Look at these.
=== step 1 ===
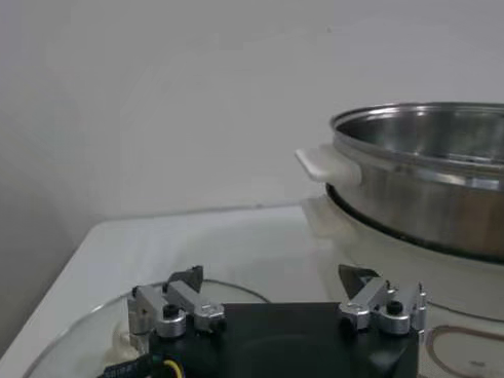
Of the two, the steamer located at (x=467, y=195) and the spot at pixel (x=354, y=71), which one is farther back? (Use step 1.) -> That would be the spot at pixel (x=354, y=71).
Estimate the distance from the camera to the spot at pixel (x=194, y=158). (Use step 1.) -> Close to 25.6 inches.
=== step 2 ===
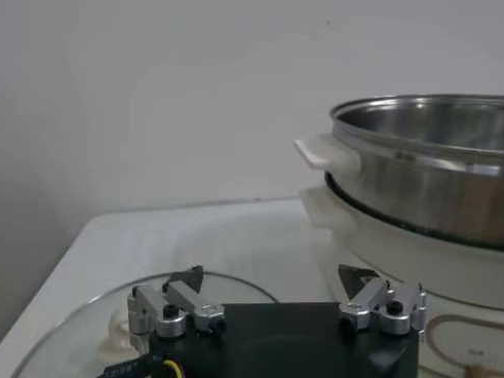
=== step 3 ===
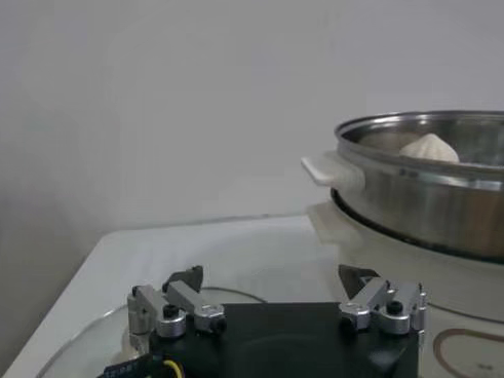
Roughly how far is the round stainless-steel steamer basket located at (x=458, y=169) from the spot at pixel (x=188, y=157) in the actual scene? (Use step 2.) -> Estimated: 19.4 inches.
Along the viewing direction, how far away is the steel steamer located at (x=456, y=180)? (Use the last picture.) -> The camera is 9.7 inches from the steel steamer located at (x=456, y=180).
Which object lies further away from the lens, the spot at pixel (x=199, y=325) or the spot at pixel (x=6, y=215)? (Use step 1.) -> The spot at pixel (x=6, y=215) is farther.
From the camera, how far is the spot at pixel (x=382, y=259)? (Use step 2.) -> The spot at pixel (x=382, y=259) sits about 11.5 inches away.
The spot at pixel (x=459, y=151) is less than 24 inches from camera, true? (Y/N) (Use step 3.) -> Y
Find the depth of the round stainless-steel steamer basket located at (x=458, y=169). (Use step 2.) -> It's roughly 9.4 inches from the lens.
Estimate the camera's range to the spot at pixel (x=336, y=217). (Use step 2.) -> Looks like 12.4 inches.
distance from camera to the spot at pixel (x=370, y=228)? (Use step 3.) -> 11.8 inches.
